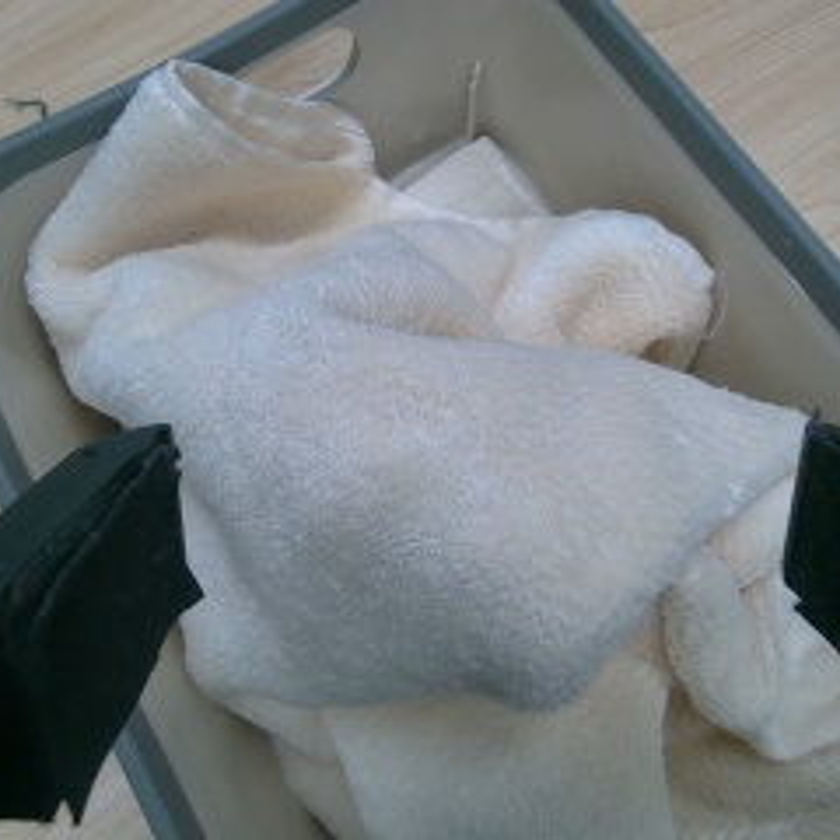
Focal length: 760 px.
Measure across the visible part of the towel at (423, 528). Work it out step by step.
Real size ≈ 13.6 cm
Edge pixels: (187, 648), (709, 385)
Size in pixels = sqrt((709 - 187)^2 + (648 - 385)^2) = 585 px
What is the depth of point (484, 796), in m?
0.173
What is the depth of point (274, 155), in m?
0.214
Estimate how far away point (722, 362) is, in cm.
22.5
